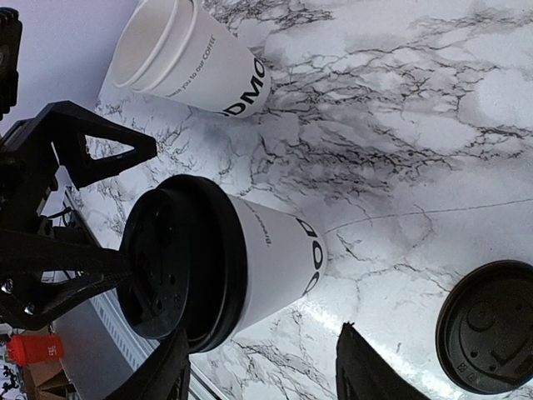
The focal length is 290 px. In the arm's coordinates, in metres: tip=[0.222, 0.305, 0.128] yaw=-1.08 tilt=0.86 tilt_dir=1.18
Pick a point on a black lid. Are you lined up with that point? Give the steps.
Black lid: pixel (485, 318)
Where the gripper would land if lowered vertically: (361, 292)
Offset right in the image ≈ 0.086 m
Offset up in the image ≈ -0.015 m
Image right, in the arm's axes = (cos(yaw), sin(yaw)) = (cos(-1.08), sin(-1.08)) = (0.471, -0.882)
Image up, in the arm's axes = (-sin(yaw), cos(yaw)) = (0.882, 0.471)
Move = offset right * image right + offset up * image up = 0.086 * (0.471, -0.882) + (-0.015) * (0.882, 0.471) = (0.027, -0.083) m
New position = tip + move = (0.222, 0.305) + (0.027, -0.083) = (0.249, 0.222) m
Length of the move = sqrt(0.027^2 + (-0.083)^2) = 0.087 m
Lined up (within 0.02 m)? 0.087 >= 0.02, so no
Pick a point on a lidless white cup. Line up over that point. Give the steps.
Lidless white cup: pixel (175, 54)
Where the gripper would land if lowered vertically: (361, 292)
Offset right in the image ≈ -0.072 m
Offset up in the image ≈ 0.156 m
Image right, in the arm's axes = (cos(yaw), sin(yaw)) = (cos(-1.08), sin(-1.08)) = (0.471, -0.882)
Image up, in the arm's axes = (-sin(yaw), cos(yaw)) = (0.882, 0.471)
Move = offset right * image right + offset up * image up = -0.072 * (0.471, -0.882) + 0.156 * (0.882, 0.471) = (0.104, 0.137) m
New position = tip + move = (0.222, 0.305) + (0.104, 0.137) = (0.326, 0.442) m
Length of the move = sqrt(0.104^2 + 0.137^2) = 0.172 m
Already lined up (within 0.02 m)? 0.172 >= 0.02, so no
